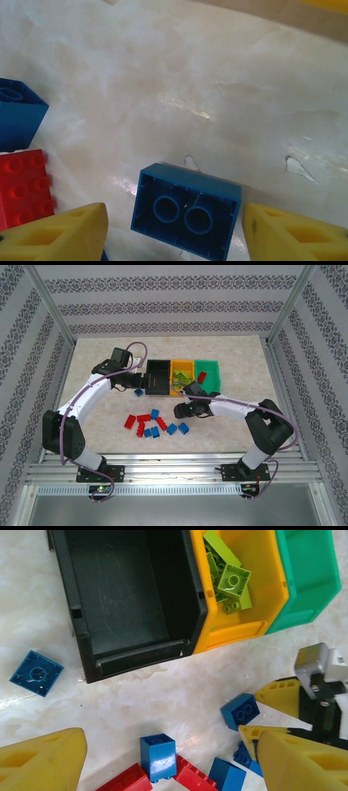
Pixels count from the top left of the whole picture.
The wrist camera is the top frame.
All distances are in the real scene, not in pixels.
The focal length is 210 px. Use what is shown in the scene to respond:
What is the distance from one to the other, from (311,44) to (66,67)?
142 mm

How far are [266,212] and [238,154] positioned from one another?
37mm

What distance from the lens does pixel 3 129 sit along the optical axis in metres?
0.13

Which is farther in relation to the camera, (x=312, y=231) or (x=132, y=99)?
(x=132, y=99)

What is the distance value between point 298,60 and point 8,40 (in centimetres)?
19.0

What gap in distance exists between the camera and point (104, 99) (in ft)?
0.44

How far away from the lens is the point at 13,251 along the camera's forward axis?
57 mm

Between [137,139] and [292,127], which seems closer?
[292,127]

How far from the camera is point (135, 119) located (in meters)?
0.13

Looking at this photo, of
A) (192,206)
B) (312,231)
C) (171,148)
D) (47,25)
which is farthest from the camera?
(47,25)

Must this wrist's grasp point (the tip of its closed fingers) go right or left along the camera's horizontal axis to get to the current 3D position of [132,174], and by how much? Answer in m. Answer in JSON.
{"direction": "left", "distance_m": 0.026}

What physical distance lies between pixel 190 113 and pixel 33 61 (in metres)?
0.12

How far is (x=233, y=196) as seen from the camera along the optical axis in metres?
0.09

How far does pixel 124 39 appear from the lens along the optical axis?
0.415ft

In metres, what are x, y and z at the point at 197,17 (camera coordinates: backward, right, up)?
(-0.113, 0.013, 0.061)

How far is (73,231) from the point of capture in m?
0.07

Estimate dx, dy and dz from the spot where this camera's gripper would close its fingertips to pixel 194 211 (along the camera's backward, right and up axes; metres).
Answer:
(-0.012, 0.009, -0.003)

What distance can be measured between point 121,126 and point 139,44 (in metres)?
0.05

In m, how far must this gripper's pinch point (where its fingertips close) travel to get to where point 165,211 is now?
0.01

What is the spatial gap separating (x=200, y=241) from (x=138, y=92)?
0.282 feet

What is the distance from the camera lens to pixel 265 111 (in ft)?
0.35

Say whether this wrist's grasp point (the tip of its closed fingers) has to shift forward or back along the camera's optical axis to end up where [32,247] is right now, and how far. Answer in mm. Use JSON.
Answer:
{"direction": "back", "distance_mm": 36}

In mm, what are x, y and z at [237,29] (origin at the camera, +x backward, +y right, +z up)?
(-107, 32, 52)

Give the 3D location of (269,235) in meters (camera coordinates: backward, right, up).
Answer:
(-0.070, 0.031, -0.034)

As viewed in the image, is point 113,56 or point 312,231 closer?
point 312,231

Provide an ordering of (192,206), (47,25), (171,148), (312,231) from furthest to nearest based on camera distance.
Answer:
(47,25) > (171,148) > (192,206) > (312,231)

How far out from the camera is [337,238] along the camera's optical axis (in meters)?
0.06
